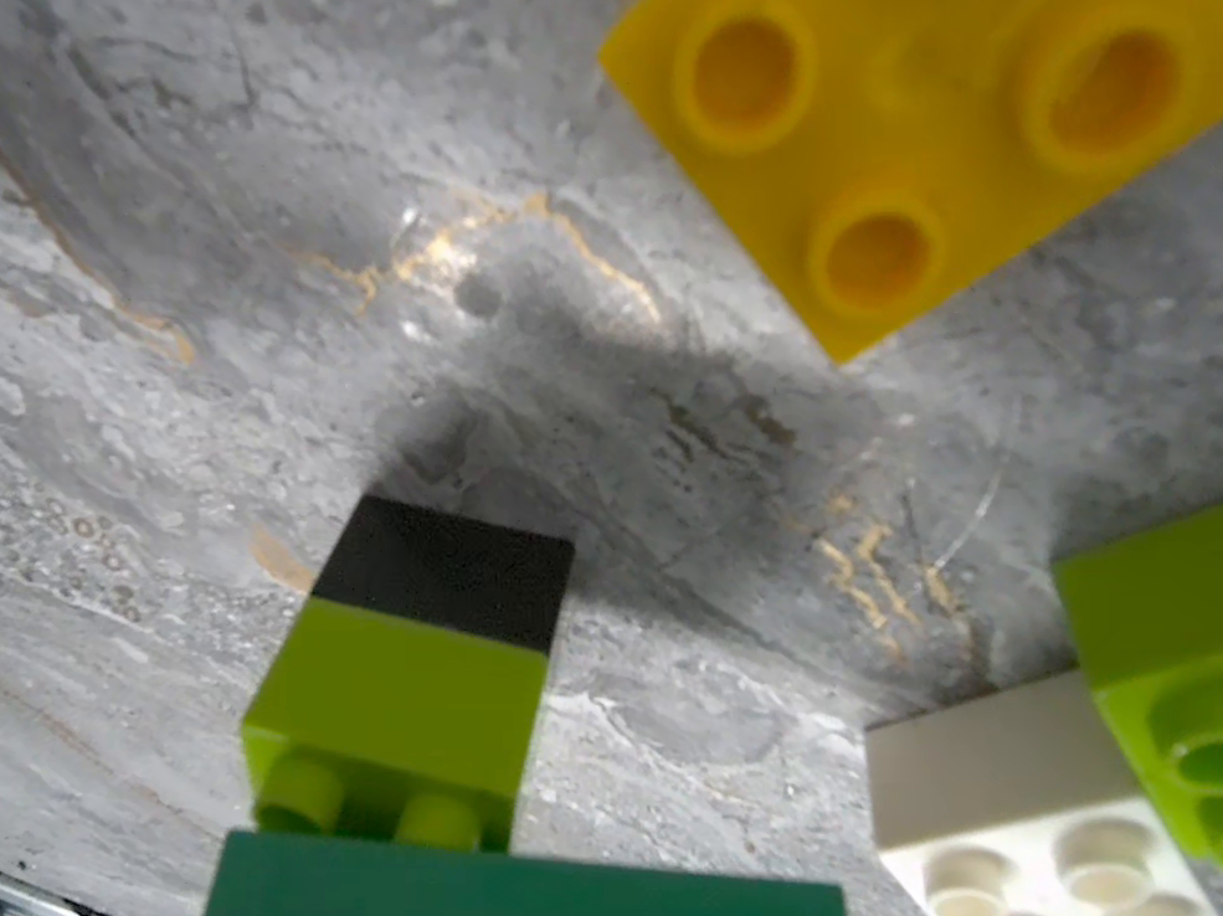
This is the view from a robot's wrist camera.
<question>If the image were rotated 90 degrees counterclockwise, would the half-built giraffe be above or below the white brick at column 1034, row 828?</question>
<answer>Below</answer>
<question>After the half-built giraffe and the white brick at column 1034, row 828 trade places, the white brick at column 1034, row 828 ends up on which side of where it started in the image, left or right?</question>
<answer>Left</answer>
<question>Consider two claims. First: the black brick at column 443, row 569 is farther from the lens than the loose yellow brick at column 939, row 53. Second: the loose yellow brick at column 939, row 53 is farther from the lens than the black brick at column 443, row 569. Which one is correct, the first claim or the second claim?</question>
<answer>The first claim</answer>
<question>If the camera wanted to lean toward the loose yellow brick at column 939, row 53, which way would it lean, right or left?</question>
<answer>Right</answer>
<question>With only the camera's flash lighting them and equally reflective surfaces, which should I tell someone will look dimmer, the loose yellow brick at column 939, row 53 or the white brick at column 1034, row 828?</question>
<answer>The white brick</answer>
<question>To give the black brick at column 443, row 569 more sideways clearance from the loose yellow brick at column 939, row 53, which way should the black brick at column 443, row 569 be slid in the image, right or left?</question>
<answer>Left</answer>
